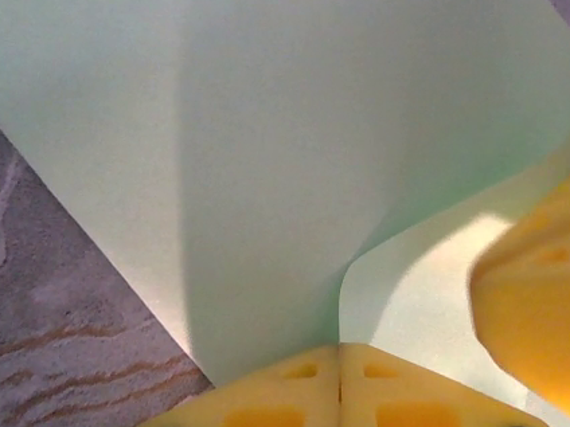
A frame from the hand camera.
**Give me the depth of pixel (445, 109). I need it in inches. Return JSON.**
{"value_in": 4.0}

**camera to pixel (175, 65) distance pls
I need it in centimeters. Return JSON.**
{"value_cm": 8.1}

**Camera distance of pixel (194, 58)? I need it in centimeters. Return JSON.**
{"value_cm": 8.2}

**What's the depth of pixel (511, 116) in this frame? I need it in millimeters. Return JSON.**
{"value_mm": 108}

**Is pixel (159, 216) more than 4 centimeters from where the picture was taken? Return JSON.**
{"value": true}

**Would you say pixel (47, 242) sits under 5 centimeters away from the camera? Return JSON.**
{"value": false}

